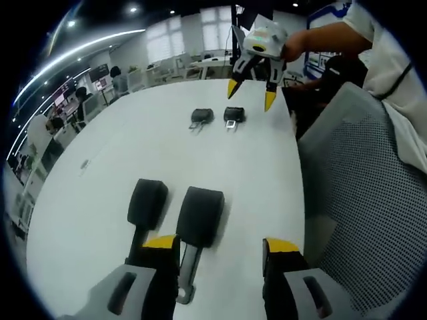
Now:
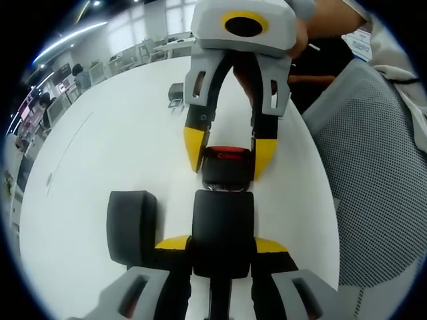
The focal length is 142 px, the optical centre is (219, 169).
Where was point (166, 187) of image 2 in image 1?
[176, 182]
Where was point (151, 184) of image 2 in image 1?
[166, 179]
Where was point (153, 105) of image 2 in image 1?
[179, 122]
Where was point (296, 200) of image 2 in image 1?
[269, 208]
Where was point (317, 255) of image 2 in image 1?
hidden
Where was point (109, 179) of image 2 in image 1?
[138, 171]
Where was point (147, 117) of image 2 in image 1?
[173, 132]
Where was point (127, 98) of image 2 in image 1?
[159, 112]
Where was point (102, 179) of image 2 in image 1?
[132, 171]
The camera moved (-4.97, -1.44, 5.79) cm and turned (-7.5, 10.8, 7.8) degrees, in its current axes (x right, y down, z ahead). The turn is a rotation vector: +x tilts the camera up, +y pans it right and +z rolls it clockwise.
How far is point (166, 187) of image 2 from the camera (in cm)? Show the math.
Match in image 1: (176, 182)
Lens distortion: small
Without the rotation = (176, 182) rotated by (7.5, -10.8, -7.8) degrees = (146, 172)
Parallax in x = 146 - 166 = -20 px
Pixels from centre = 146 - 219 = -73 px
Depth = (focal length * move right - pixels from centre * move ahead) / parallax = (142 * (-4.97) - (-73) * 5.79) / (-20) = (-705.74 - (-422.67)) / (-20) = -283.07 / (-20) = 14.2 cm
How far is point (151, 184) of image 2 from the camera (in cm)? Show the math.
Match in image 1: (166, 179)
Lens distortion: too large to triangulate
Depth ≈ 15.2 cm
